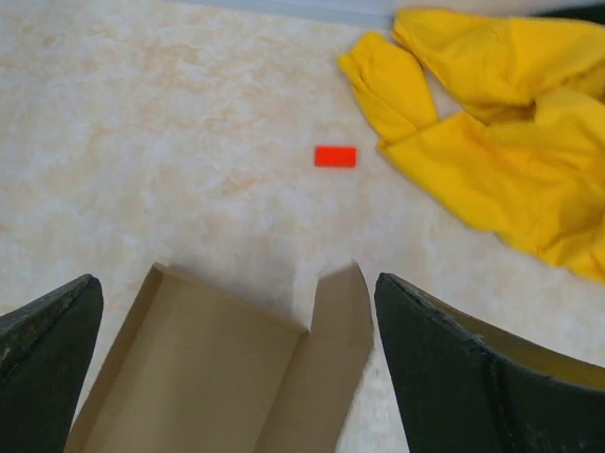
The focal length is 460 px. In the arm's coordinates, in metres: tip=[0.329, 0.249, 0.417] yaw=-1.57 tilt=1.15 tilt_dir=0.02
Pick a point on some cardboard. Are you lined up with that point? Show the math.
Cardboard: pixel (222, 389)
Going straight down, the gripper lands at: (260, 330)
Gap right in the image ≈ -0.042 m
Gap up in the image ≈ -0.066 m
Image right, in the arm's axes = (cos(yaw), sin(yaw)) = (cos(-1.57), sin(-1.57)) = (0.001, -1.000)
Image up, in the arm's axes = (-sin(yaw), cos(yaw)) = (1.000, 0.001)
Move = gap right × image right + gap up × image up = -0.042 × (0.001, -1.000) + (-0.066) × (1.000, 0.001) = (-0.066, 0.042) m
Goal = tip + move = (0.329, 0.249) + (-0.066, 0.042) = (0.263, 0.291) m
Length of the move = √((-0.066)² + 0.042²) = 0.078 m
Lined up (within 0.02 m)? 0.078 ≥ 0.02, so no
